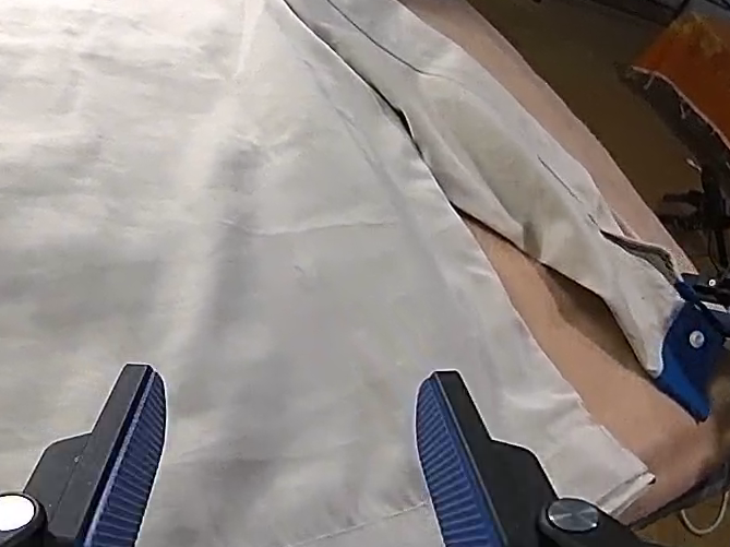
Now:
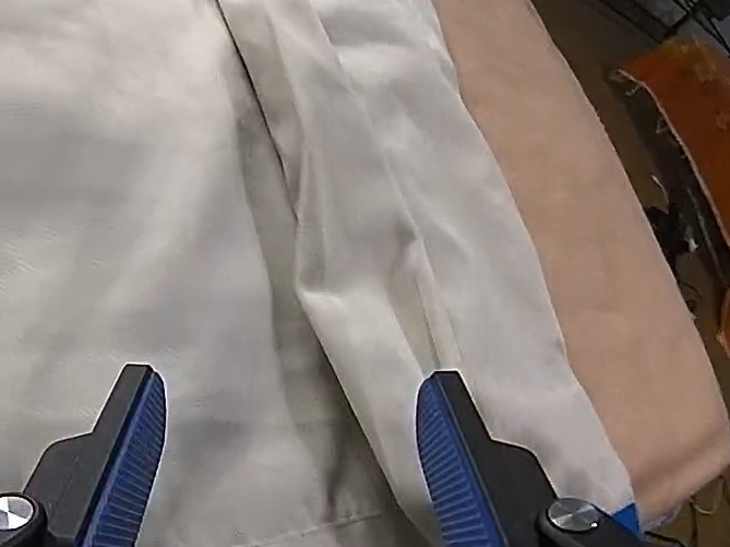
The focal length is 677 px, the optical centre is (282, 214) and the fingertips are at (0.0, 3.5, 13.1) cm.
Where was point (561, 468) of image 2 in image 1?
[575, 462]
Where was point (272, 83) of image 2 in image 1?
[256, 188]
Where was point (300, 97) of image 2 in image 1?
[280, 193]
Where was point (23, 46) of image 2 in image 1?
[51, 205]
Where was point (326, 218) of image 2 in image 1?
[316, 286]
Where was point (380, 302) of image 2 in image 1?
[370, 344]
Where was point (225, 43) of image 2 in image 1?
[213, 163]
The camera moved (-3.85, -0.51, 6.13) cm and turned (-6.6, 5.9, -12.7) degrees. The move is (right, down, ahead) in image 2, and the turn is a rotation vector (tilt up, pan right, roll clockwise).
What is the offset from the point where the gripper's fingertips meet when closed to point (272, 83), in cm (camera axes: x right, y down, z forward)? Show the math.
Match in image 1: (256, 188)
Lens distortion: small
With the camera's turn undone = (256, 188) rotated by (6.6, -5.9, 12.7) degrees = (201, 96)
Parallax in x = 201 - 272 = -71 px
Pixels from centre = 201 - 282 = -81 px
Depth = (focal length * move right - pixels from centre * move ahead) / parallax = (677 * (-3.85) - (-81) * 6.13) / (-71) = (-2606.45 - (-496.53)) / (-71) = -2109.92 / (-71) = 29.7 cm
Right of the camera = (x - centre x) * depth / focal length = (272 - 282) * 29.7 / 677 = -0.4 cm
Down from the camera = (y - centre y) * depth / focal length = (83 - 214) * 29.7 / 677 = -5.7 cm
Offset = (right, down, depth) - fingertips = (-0.4, -5.7, 29.7) - (0.0, 3.5, 13.1) = (-0.4, -9.2, 16.6) cm
Would closing now pinch that exact spot? no
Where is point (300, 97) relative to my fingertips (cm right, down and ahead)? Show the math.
Match in image 1: (280, 193)
Lens distortion: small
With the camera's turn undone = (280, 193) rotated by (6.6, -5.9, 12.7) degrees = (224, 107)
Parallax in x = 224 - 300 = -76 px
Pixels from centre = 224 - 282 = -58 px
Depth = (focal length * move right - pixels from centre * move ahead) / parallax = (677 * (-3.85) - (-58) * 6.13) / (-76) = (-2606.45 - (-355.54)) / (-76) = -2250.91 / (-76) = 29.6 cm
Right of the camera = (x - centre x) * depth / focal length = (300 - 282) * 29.6 / 677 = 0.8 cm
Down from the camera = (y - centre y) * depth / focal length = (97 - 214) * 29.6 / 677 = -5.1 cm
Offset = (right, down, depth) - fingertips = (0.8, -5.1, 29.6) - (0.0, 3.5, 13.1) = (0.8, -8.6, 16.5) cm
Would closing now pinch that exact spot? no
